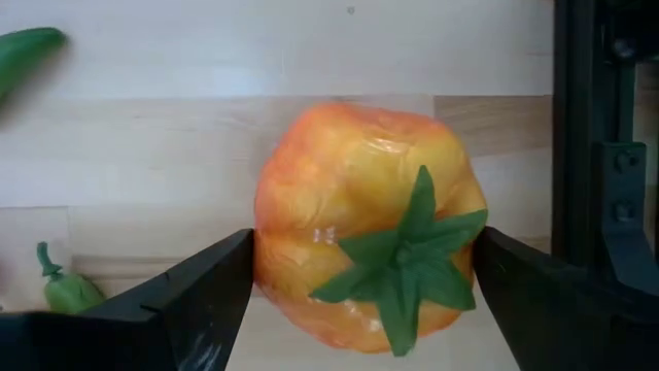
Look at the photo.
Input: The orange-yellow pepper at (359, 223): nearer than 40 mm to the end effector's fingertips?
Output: yes
